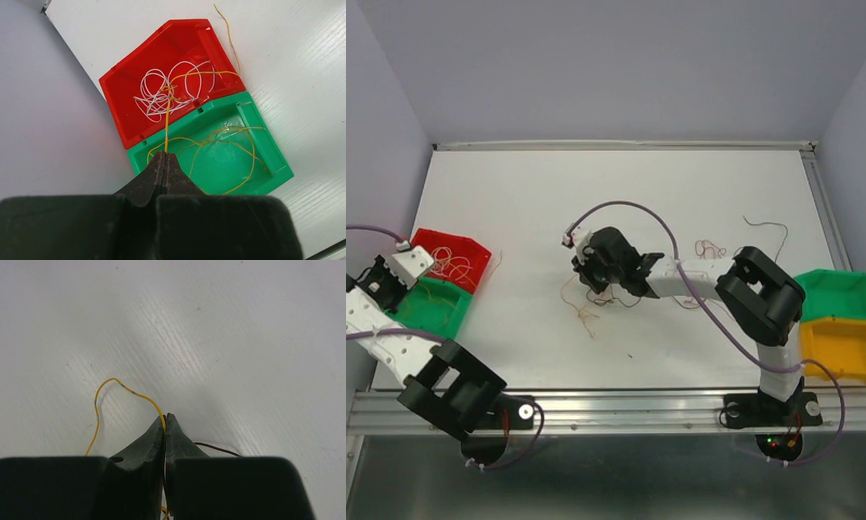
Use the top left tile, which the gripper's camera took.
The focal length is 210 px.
**When you look at this photo, can you tell me which of the two, the spot at pixel x=295, y=157 or the spot at pixel x=58, y=59, is positioned farther away from the camera that took it?**
the spot at pixel x=58, y=59

**Work out how far the red bin at x=121, y=111 is from the camera's viewpoint. (Unit: cm) Round it.**
32 centimeters

**So how far away from us is the spot at pixel x=313, y=18 in this picture in cm? Round it.**
26 centimeters

**Give the depth of the spot at pixel x=95, y=192 relative to the camera. (Unit: cm) Round it.**
27 centimeters

**Report the point-to-point distance between the spot at pixel x=295, y=157 and the red bin at x=121, y=111. (Unit: cm) Round it.**
25 centimeters

